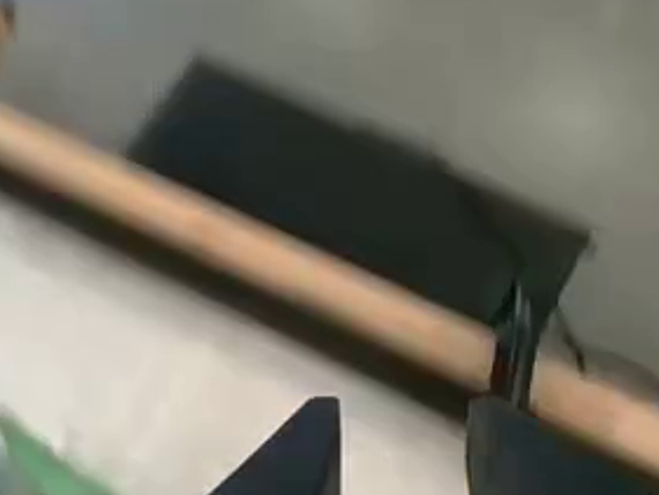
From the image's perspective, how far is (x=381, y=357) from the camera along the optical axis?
13.92 inches

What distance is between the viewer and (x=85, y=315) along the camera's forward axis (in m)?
0.39

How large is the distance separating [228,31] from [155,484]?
1203 millimetres

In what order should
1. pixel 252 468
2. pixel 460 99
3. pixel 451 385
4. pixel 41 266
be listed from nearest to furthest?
pixel 252 468 → pixel 451 385 → pixel 41 266 → pixel 460 99

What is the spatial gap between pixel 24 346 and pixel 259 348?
12.1 cm

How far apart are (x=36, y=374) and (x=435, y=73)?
1112 millimetres

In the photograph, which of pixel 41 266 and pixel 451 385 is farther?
pixel 41 266

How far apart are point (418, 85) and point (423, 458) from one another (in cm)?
109.8

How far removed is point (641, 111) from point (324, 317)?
43.81 inches

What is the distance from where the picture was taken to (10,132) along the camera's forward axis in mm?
411

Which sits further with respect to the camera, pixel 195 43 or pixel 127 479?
pixel 195 43

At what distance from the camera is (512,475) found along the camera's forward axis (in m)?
0.08

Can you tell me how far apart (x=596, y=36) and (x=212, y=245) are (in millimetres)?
1176

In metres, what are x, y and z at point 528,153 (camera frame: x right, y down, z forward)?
(0.341, -0.159, 1.303)

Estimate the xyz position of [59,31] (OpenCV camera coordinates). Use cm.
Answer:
(-50.8, -40.5, 147.5)

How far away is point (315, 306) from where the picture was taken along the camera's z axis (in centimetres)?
36.6

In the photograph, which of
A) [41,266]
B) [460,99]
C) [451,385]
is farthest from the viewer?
[460,99]

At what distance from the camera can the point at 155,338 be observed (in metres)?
0.38

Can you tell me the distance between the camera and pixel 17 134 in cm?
41.0

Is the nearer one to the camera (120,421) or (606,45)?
(120,421)

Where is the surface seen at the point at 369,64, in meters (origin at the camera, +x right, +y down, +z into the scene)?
(0.073, -0.326, 1.390)

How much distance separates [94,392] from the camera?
0.37m

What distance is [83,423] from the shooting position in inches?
14.44
